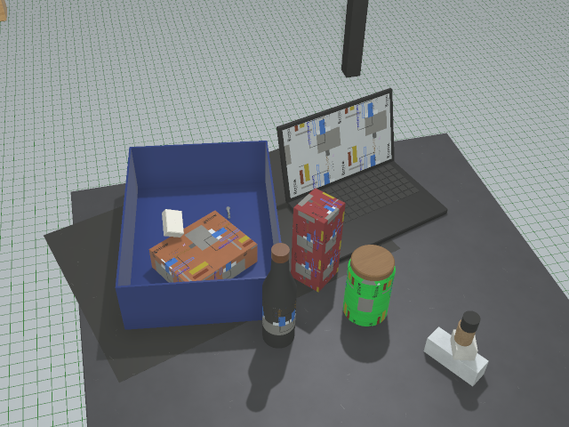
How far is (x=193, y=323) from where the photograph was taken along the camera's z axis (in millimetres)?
1283

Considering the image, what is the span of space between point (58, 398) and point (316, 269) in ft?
3.880

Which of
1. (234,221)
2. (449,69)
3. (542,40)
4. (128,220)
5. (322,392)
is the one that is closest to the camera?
(322,392)

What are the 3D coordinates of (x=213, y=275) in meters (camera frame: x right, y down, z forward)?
(-0.136, 0.119, 1.315)

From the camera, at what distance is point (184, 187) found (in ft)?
5.134

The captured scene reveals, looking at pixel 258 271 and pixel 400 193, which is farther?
pixel 400 193

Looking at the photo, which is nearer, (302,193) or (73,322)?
(302,193)

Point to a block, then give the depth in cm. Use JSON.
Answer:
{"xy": [444, 357], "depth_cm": 121.6}

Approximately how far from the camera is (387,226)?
1.472 meters

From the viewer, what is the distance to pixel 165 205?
4.981 ft

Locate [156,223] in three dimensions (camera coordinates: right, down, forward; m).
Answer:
(-0.278, 0.022, 1.477)

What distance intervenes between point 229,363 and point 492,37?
10.140 ft

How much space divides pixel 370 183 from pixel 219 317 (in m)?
0.507

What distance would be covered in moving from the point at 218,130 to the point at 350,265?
6.501 ft

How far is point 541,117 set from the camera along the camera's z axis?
3.225m

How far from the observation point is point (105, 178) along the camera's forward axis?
284.7 cm

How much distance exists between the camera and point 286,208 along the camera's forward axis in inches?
60.01

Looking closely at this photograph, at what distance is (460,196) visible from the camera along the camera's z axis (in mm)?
1567

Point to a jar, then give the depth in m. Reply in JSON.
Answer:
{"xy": [369, 285], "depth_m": 1.204}
